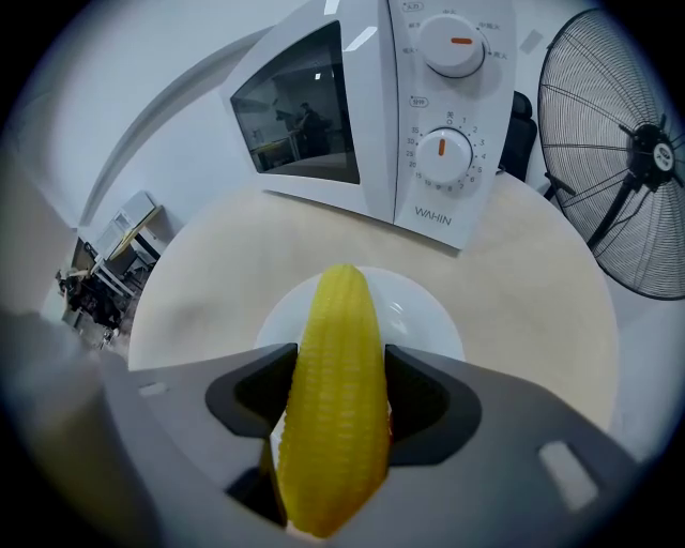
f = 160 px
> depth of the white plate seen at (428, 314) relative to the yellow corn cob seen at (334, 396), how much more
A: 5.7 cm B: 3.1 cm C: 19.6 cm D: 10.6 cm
A
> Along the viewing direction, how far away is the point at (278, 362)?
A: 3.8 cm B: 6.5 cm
B
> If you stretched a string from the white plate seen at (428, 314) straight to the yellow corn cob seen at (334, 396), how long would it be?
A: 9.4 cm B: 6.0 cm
A
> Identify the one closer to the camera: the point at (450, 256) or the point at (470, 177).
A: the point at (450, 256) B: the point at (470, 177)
B
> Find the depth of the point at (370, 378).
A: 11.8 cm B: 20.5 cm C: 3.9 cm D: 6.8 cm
D
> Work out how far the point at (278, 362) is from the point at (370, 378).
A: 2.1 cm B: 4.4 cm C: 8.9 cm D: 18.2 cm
B
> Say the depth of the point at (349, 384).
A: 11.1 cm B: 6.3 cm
B
